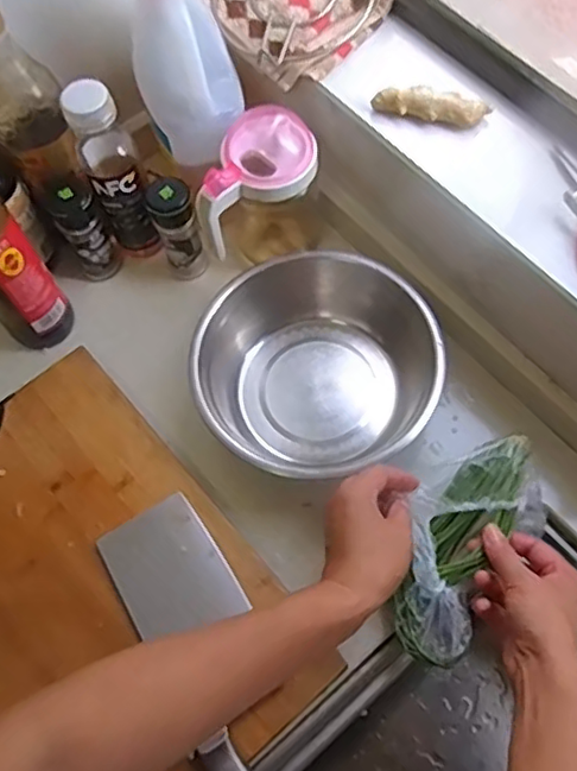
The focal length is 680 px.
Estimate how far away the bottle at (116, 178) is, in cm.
64.1
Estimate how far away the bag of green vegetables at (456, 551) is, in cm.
56.5
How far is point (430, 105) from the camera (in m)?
0.571
